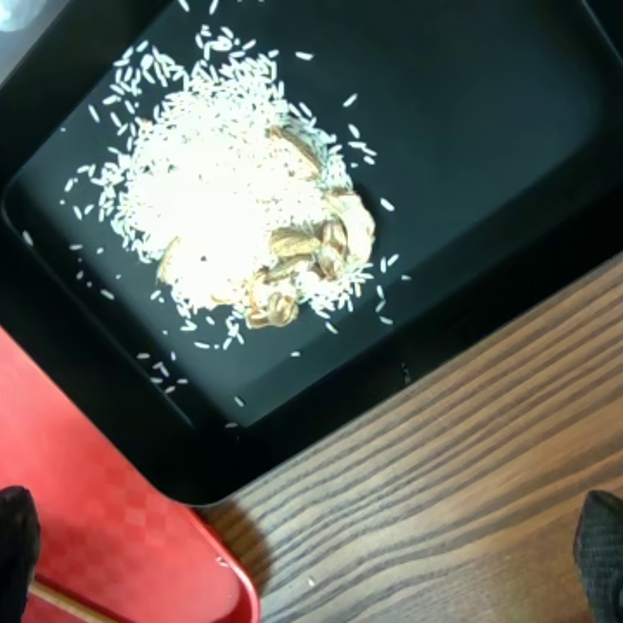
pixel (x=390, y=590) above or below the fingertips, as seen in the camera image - below
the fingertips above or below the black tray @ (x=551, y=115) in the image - below
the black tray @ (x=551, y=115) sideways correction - 9.4 cm right
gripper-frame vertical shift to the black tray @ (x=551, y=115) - 5.0 cm up
